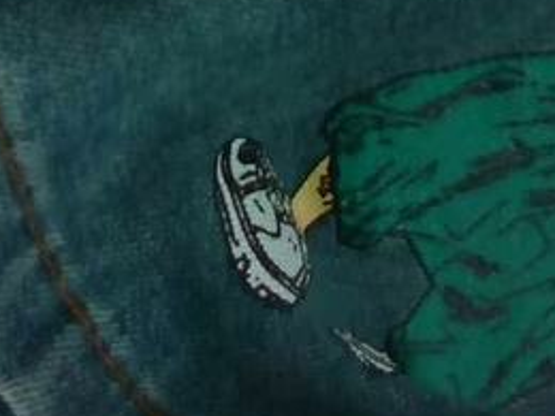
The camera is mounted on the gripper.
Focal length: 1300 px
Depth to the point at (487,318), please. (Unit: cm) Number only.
22
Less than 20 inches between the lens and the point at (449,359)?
Yes
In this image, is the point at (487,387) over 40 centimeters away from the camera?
No
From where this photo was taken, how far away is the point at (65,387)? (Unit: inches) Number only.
7
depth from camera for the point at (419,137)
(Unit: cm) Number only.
21
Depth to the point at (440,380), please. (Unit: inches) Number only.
9
